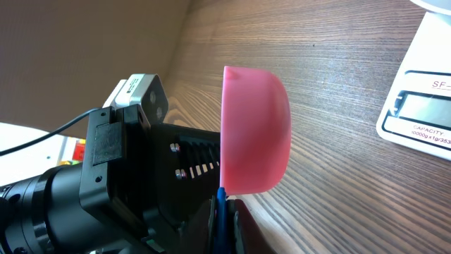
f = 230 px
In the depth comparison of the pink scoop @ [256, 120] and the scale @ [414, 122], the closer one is the pink scoop.
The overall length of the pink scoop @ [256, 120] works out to 2.6 in.
